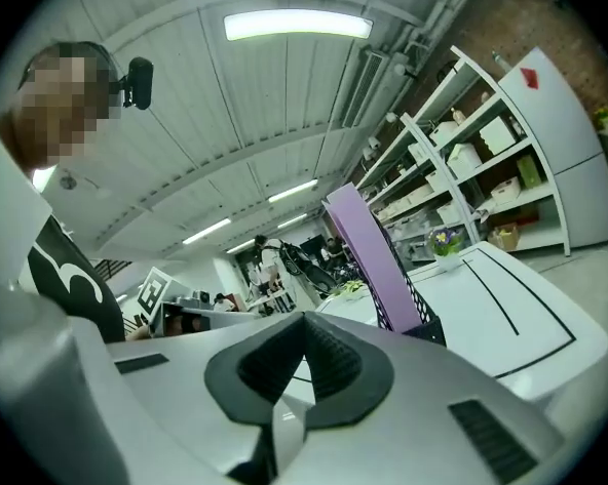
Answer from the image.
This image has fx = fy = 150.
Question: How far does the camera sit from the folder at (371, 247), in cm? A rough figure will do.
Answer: 18 centimetres

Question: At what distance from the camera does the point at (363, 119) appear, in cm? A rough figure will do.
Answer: 205 centimetres

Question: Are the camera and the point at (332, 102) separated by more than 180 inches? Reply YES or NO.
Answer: NO

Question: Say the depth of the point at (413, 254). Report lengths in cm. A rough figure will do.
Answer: 234 centimetres

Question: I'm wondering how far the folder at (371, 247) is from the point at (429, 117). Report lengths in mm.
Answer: 2405 millimetres

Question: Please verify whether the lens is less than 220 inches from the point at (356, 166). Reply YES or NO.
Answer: YES

